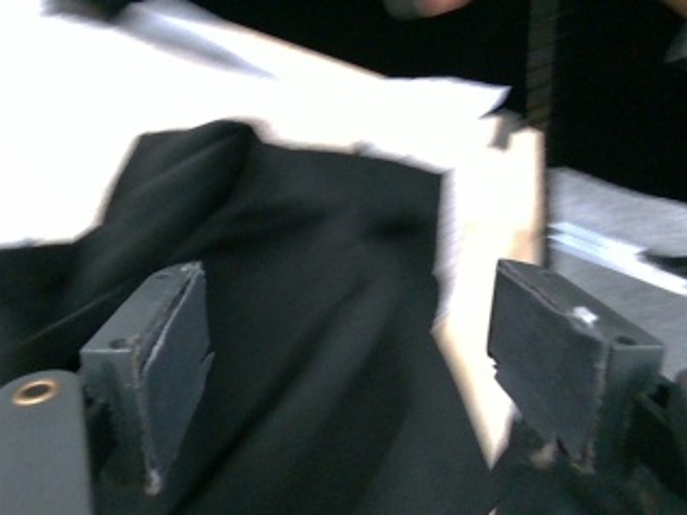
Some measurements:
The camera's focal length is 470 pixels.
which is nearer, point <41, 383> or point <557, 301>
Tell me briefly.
Closer: point <41, 383>
